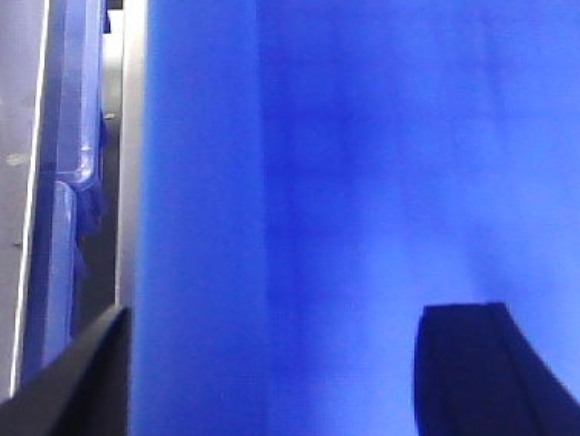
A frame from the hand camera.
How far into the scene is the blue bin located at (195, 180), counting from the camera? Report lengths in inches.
4.1 inches

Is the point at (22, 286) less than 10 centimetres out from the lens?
no

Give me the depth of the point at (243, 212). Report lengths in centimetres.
10.4 centimetres

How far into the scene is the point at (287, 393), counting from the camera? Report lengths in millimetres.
251 millimetres

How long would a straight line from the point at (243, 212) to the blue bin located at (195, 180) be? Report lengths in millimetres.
8 millimetres

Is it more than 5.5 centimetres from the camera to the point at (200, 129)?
yes

